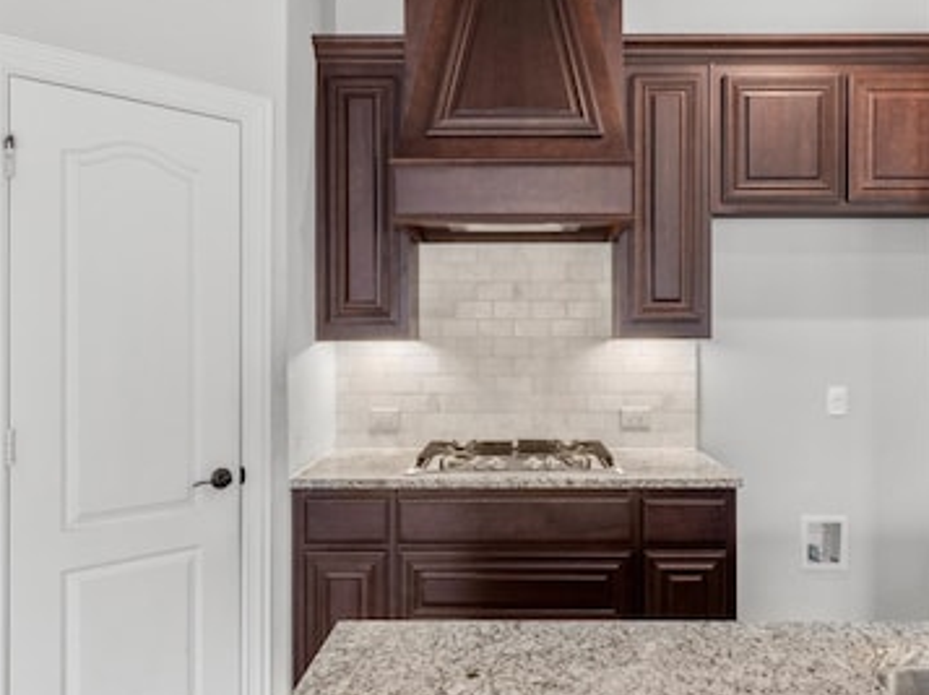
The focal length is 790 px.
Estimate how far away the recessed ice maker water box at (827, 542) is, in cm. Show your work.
Edge pixels: (824, 515), (824, 569)
Real span ≈ 22.9 cm
Span in the image = 569 - 515 = 54 px
Depth = focal length * real span / span in the image = 790 * 22.9 / 54 = 335.0 cm
